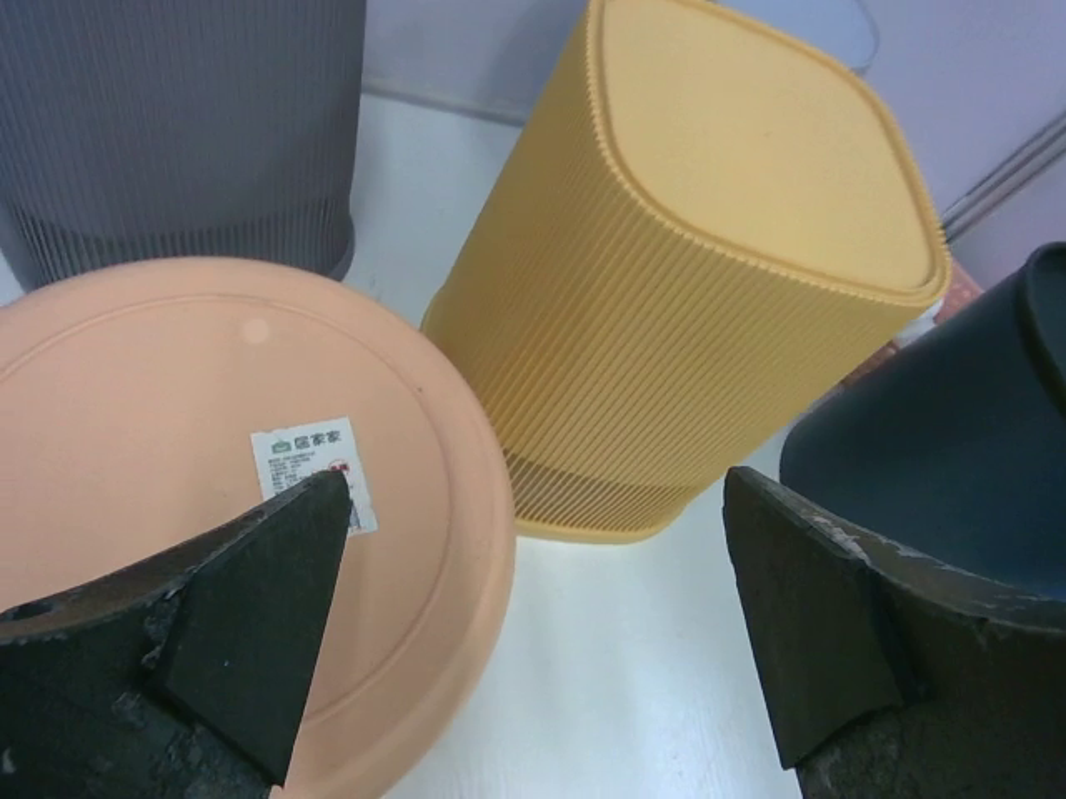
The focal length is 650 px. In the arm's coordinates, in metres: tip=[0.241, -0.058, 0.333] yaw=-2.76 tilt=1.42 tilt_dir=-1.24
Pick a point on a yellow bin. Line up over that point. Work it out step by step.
Yellow bin: at (705, 233)
Spot straight below the gripper: (452, 573)
Offset right in the image ≈ 0.083 m
Offset up in the image ≈ 0.132 m
Image right, in the arm's axes = (cos(yaw), sin(yaw)) = (cos(-2.76), sin(-2.76)) = (-0.928, -0.372)
Image up, in the arm's axes = (-sin(yaw), cos(yaw)) = (0.372, -0.928)
Move = offset right · image right + offset up · image up = 0.083 · (-0.928, -0.372) + 0.132 · (0.372, -0.928) = (-0.028, -0.153) m
Target = tip + move = (0.241, -0.058) + (-0.028, -0.153) = (0.213, -0.211) m
Distance to move = √((-0.028)² + (-0.153)²) = 0.156 m
Already lined up (within 0.02 m)? 0.156 ≥ 0.02, so no
